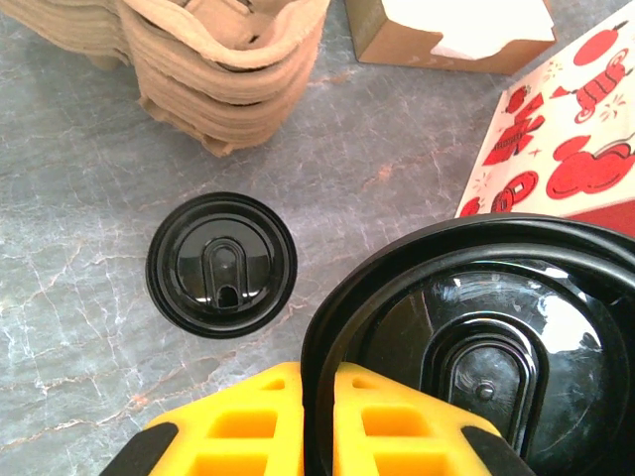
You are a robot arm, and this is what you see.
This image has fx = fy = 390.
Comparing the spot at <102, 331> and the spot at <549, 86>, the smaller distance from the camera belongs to the spot at <102, 331>.
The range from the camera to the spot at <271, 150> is 33.1 cm.
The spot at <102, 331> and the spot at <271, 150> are 18.8 cm apart.
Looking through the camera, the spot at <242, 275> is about 25.4 cm away.
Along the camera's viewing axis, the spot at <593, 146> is 26.8 cm out.
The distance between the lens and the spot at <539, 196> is 28.8 cm.
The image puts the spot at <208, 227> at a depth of 24.6 cm.
